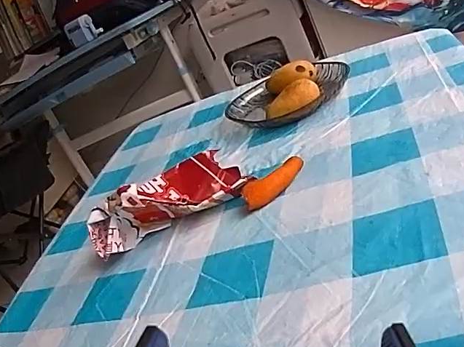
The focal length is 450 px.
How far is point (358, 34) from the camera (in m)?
1.254
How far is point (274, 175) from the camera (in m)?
0.353
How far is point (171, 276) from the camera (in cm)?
31.9
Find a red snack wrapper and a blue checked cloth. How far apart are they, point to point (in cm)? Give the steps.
Red snack wrapper: pixel (196, 182), depth ≈ 38.1 cm
Blue checked cloth: pixel (435, 209), depth ≈ 26.2 cm
Offset across the image ≈ 16.8 cm
Depth offset = 38.1 − 26.2 = 11.9 cm
Straight-line distance = √(offset across the image² + depth offset²) = √(16.8² + 11.9²) = 20.6 cm
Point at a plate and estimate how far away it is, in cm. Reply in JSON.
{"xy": [248, 107], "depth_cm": 53.0}
